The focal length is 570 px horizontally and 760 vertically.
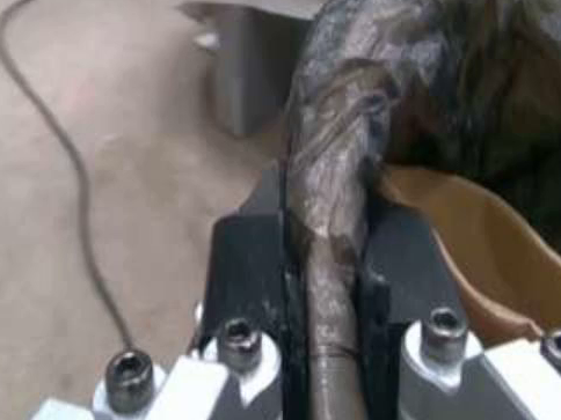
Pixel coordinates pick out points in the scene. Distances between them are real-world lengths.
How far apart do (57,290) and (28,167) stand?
207 mm

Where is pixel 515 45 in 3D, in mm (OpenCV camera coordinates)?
(67, -36, 163)

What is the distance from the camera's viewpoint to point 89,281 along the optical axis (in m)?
0.68

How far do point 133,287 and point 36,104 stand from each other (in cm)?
36.5

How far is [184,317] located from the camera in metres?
0.66

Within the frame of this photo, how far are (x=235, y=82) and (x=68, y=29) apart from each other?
16.51 inches

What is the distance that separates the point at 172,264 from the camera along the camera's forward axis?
2.330 feet

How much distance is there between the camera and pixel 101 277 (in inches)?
26.92

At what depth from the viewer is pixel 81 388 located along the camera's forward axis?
58.5 centimetres

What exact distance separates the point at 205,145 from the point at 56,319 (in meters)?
0.32

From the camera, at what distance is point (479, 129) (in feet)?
0.56

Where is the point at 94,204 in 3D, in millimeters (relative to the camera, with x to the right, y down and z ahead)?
(-257, -6, 765)

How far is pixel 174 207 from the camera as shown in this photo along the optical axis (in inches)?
30.51

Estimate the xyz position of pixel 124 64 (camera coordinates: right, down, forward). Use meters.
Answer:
(-0.281, -0.197, 0.996)

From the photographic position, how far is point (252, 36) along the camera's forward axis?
32.13 inches

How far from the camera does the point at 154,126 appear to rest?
890mm

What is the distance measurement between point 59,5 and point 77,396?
2.430 feet
